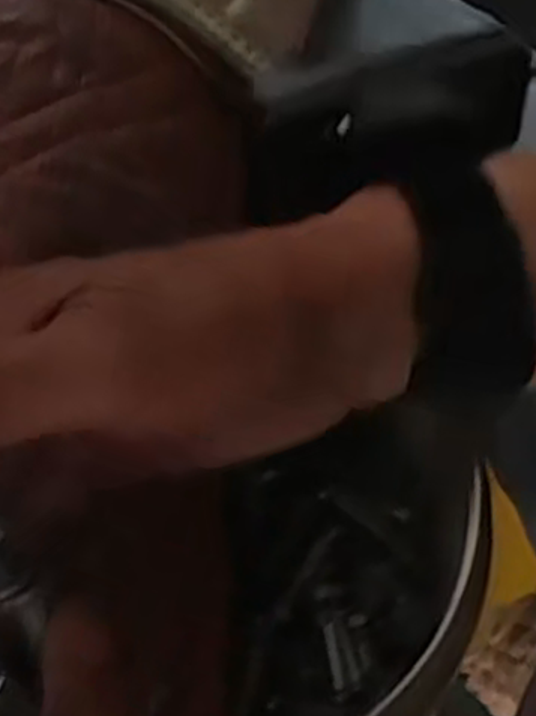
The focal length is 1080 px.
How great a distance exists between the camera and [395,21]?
1.528 feet

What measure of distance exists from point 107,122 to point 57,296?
7.26 inches

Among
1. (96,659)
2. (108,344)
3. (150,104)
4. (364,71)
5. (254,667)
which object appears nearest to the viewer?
(108,344)

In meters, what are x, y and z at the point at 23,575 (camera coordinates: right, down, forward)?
(-0.057, 0.050, 0.245)

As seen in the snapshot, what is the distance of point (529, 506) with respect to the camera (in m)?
0.445

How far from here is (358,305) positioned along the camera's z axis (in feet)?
0.773

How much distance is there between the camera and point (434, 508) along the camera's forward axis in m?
0.533

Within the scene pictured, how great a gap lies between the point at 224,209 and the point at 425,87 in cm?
15.1

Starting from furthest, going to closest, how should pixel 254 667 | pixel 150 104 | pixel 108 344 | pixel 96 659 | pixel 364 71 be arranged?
pixel 254 667, pixel 150 104, pixel 364 71, pixel 96 659, pixel 108 344

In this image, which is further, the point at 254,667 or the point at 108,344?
the point at 254,667

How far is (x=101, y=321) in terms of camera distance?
21.8 centimetres

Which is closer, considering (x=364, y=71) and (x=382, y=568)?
(x=364, y=71)

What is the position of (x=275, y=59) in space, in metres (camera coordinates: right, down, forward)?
(0.003, -0.116, 0.430)

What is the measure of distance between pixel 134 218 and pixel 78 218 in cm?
2.1

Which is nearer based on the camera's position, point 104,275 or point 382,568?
point 104,275

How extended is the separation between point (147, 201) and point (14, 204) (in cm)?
5.0

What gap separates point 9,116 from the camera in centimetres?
38.3

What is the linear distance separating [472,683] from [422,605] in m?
0.082

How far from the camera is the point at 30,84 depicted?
392 millimetres

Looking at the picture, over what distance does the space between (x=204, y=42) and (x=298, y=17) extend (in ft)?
0.143

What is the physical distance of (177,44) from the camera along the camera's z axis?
42.4 cm

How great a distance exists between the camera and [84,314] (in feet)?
0.721

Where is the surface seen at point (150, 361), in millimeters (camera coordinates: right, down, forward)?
(-24, 1, 217)
